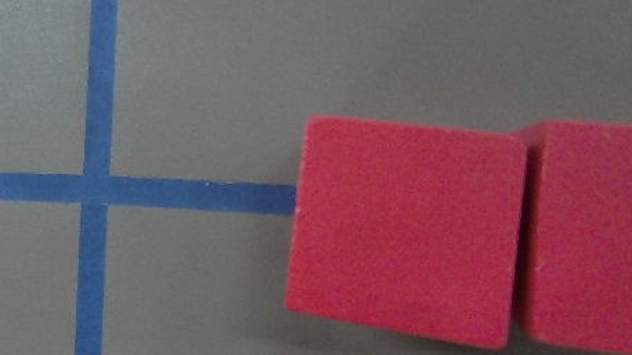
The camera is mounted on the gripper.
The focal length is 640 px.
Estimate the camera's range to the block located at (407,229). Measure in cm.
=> 15.0
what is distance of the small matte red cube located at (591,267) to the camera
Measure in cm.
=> 14.0
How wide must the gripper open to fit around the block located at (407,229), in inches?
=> 2.0
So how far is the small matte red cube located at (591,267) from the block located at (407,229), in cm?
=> 3.9
